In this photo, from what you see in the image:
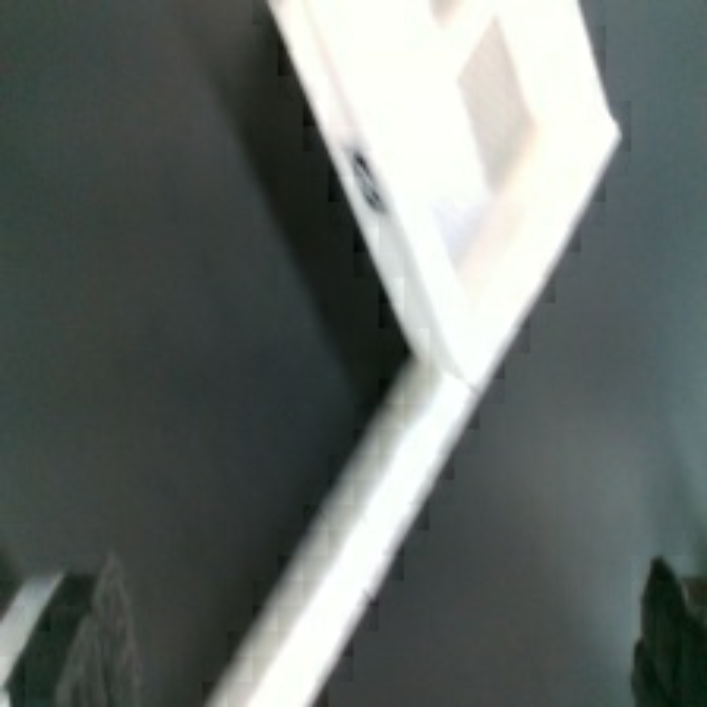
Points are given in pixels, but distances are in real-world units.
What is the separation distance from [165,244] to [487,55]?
0.20m

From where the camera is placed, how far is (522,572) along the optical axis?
13.96 inches

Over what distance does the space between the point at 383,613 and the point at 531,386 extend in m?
0.14

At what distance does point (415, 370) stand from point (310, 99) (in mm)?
107

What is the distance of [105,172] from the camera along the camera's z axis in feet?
0.77

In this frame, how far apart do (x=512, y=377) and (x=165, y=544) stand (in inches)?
8.84

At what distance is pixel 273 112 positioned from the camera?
262 millimetres

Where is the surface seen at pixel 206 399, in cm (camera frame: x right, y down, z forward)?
(-7.9, 1.5, 25.9)

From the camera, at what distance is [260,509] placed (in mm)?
275

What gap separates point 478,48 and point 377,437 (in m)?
0.15

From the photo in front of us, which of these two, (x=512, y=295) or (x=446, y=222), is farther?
(x=446, y=222)

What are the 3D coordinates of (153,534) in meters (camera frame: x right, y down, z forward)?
(-0.104, 0.054, 0.254)

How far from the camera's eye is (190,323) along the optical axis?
0.25 m

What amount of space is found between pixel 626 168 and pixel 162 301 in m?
0.32

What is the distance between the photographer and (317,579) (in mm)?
264

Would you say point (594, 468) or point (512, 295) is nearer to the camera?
point (512, 295)

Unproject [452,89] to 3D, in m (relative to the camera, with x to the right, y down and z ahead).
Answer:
(0.057, -0.087, 0.301)

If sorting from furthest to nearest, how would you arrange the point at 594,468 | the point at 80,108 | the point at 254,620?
the point at 594,468, the point at 254,620, the point at 80,108

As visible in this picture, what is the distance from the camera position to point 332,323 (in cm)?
28.4

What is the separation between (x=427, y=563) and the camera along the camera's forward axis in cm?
32.2

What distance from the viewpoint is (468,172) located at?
30.9cm

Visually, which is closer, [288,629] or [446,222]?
[288,629]

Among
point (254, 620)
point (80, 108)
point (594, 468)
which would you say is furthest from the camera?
point (594, 468)
